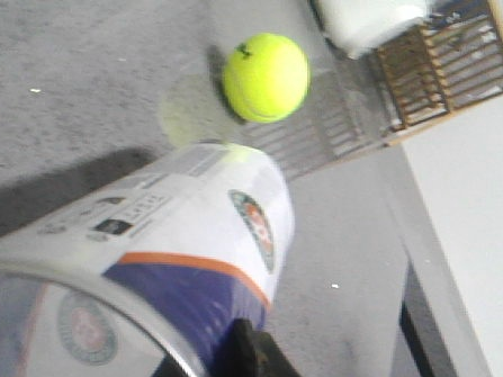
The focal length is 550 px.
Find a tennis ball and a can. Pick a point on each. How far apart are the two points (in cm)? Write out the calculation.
Tennis ball: pixel (267, 68), depth ≈ 40.0 cm
Can: pixel (7, 355), depth ≈ 14.8 cm
Offset in the image plane ≈ 18.2 cm
Depth offset = 40.0 − 14.8 = 25.2 cm
Straight-line distance = √(offset in the image plane² + depth offset²) = √(18.2² + 25.2²) = 31.1 cm
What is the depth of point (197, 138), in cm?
36.5
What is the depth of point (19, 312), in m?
0.151
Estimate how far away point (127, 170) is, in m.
0.281
